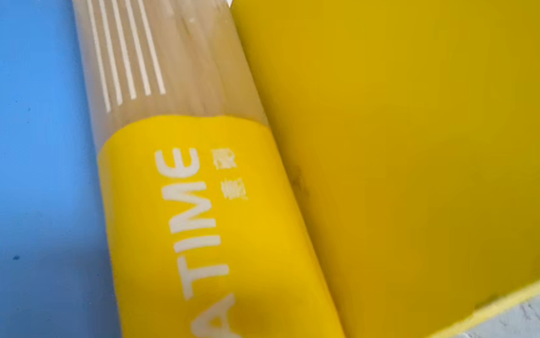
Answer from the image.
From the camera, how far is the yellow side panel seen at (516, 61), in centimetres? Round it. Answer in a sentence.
From the viewpoint of this photo, the yellow side panel seen at (516, 61) is 10 cm away.
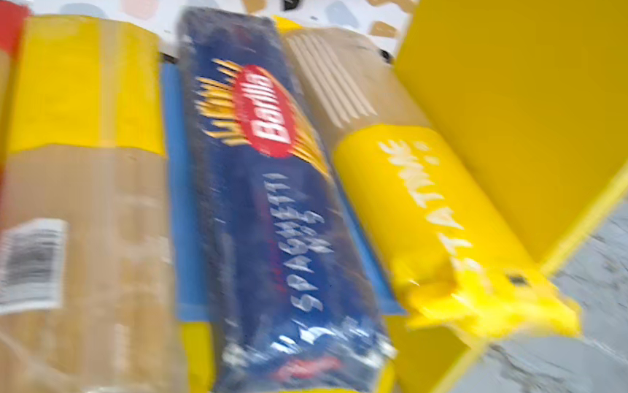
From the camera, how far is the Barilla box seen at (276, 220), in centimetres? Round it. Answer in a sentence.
From the viewpoint of this photo, the Barilla box seen at (276, 220) is 20 cm away.
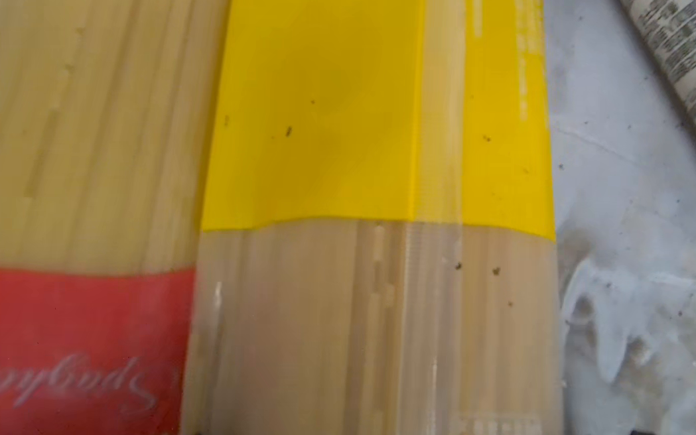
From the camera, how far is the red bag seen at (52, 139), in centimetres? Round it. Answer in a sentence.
From the viewpoint of this photo, the red bag seen at (52, 139) is 11 cm away.
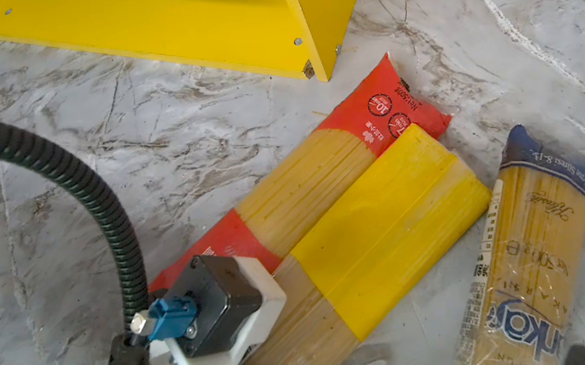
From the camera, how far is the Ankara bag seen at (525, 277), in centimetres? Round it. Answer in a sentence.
From the viewpoint of this photo, the Ankara bag seen at (525, 277) is 26 cm away.
